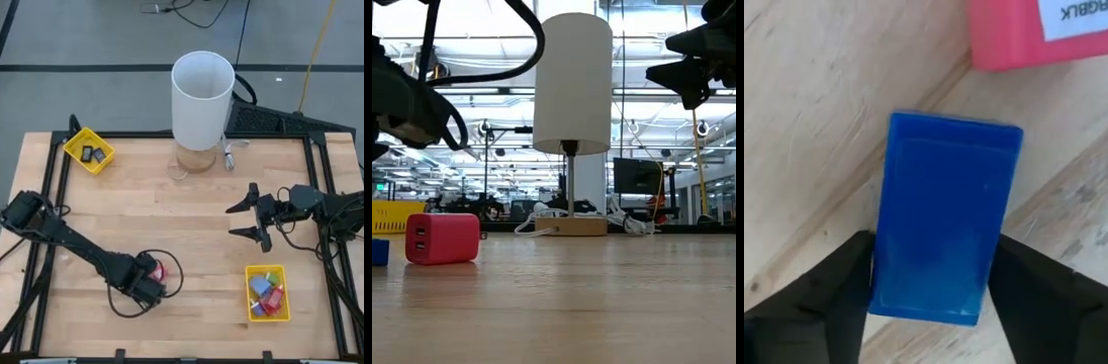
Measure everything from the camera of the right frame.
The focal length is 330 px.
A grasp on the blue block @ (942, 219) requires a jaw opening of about 3.3cm.
